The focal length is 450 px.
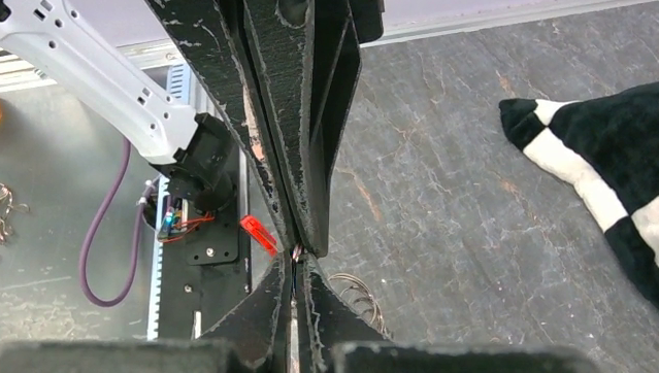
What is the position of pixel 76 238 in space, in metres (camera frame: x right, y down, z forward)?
(-0.348, 0.072, 0.587)

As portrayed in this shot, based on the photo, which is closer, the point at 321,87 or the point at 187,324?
the point at 321,87

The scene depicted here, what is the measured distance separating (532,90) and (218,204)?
0.457 metres

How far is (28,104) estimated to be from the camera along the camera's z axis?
2.331 ft

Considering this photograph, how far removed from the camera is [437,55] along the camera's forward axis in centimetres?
68.5

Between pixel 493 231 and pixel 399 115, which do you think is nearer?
pixel 493 231

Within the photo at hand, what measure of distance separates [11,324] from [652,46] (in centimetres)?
94.3

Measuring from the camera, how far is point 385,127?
634 millimetres

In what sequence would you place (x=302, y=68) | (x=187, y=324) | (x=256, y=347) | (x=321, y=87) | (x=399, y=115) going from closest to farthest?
(x=256, y=347) → (x=302, y=68) → (x=321, y=87) → (x=187, y=324) → (x=399, y=115)

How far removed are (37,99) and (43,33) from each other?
1.437 feet

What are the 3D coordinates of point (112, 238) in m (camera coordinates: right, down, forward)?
(-0.294, 0.071, 0.583)

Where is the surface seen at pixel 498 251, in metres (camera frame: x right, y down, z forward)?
(0.200, 0.078, 0.538)

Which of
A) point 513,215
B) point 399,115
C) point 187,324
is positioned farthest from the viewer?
point 399,115

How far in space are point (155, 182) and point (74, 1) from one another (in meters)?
0.318

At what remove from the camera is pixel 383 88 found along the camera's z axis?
2.185 ft

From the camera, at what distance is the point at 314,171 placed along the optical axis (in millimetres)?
141

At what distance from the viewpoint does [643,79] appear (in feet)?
2.081

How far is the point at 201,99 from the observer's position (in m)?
0.688

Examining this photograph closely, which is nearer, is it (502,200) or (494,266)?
(494,266)

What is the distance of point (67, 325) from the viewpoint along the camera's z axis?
531mm

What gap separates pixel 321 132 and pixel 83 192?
0.581 m

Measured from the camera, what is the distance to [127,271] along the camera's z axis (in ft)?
1.837

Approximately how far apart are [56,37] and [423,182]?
43.3 cm
